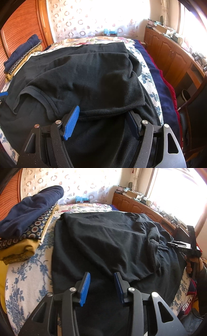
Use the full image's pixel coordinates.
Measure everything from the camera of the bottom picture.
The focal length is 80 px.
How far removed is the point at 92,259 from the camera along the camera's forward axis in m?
0.140

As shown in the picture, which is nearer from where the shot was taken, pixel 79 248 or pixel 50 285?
pixel 50 285

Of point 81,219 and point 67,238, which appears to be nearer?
point 67,238

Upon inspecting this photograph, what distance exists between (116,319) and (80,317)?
5.1cm

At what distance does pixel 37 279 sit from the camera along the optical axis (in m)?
0.100

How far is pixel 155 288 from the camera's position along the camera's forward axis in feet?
0.402

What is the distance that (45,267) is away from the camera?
11.9 centimetres

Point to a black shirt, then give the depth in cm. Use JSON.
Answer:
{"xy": [109, 240], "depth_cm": 16.3}

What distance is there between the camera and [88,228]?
0.187 m

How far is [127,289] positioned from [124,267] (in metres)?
0.068

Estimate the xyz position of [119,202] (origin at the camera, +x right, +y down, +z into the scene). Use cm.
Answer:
(42.4, -132.5, 172.8)

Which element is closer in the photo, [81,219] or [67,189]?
[81,219]

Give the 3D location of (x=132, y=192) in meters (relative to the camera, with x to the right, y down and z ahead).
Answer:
(0.667, -1.399, 1.309)

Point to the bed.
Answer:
(26, 284)

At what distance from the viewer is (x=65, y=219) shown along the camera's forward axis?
201mm

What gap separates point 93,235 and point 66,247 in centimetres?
6.1

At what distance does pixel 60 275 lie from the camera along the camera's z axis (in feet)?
0.373

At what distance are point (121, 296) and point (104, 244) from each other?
10.6 cm

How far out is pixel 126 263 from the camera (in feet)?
0.468
